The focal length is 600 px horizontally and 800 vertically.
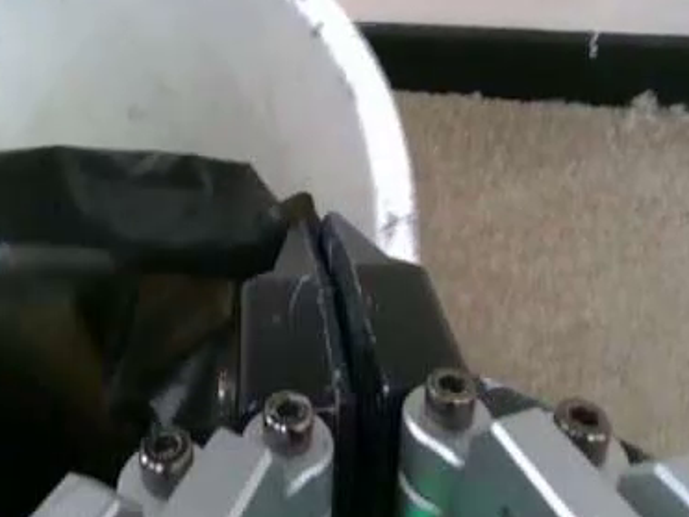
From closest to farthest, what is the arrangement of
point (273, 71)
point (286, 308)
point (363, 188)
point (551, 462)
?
1. point (551, 462)
2. point (286, 308)
3. point (363, 188)
4. point (273, 71)

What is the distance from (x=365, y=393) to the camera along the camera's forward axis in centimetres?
9.7

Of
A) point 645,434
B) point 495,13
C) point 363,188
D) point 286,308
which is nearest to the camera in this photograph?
point 286,308

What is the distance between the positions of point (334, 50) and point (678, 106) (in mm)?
422

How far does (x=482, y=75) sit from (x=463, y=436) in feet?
1.55

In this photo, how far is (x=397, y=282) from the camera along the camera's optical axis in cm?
11.3

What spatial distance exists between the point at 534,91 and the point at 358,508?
47.5cm

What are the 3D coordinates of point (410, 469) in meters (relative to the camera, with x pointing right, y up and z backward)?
(0.009, -0.023, -0.089)

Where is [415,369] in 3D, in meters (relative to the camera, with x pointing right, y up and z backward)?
(0.011, -0.013, -0.096)

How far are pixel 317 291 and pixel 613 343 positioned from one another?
1.226 feet

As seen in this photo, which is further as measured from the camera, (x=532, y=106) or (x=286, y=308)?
(x=532, y=106)

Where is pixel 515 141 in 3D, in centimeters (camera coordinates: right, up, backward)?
(13.7, 7.2, -51.7)

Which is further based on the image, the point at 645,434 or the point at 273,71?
the point at 645,434

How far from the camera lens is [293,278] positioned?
114mm

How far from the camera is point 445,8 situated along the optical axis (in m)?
0.51

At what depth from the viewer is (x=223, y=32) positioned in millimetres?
238

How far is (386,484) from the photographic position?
0.314 ft

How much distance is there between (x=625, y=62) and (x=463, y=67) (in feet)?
0.39

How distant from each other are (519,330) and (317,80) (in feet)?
0.93

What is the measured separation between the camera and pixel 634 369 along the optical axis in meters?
0.42

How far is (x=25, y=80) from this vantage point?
25.7 centimetres

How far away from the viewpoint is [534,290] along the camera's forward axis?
456mm

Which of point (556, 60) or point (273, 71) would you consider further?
point (556, 60)
